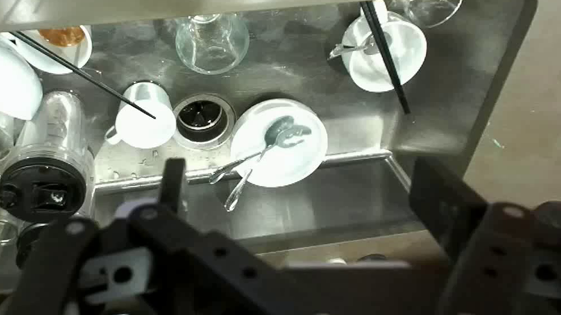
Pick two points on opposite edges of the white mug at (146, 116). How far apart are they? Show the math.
True span ≈ 10.0 cm
Opposite edges: (133, 147), (160, 87)
Span in the image = √((160 - 133)² + (147 - 87)²) = 66 px
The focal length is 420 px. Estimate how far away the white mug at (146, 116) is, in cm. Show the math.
Distance from the camera = focal length · true span / span in the image = 420 · 10.0 / 66 = 63.6 cm
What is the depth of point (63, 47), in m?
0.576
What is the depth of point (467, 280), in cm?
8.1
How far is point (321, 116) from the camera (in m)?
0.742
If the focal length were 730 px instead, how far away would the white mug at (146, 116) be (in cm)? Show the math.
Distance from the camera = focal length · true span / span in the image = 730 · 10.0 / 66 = 110.6 cm
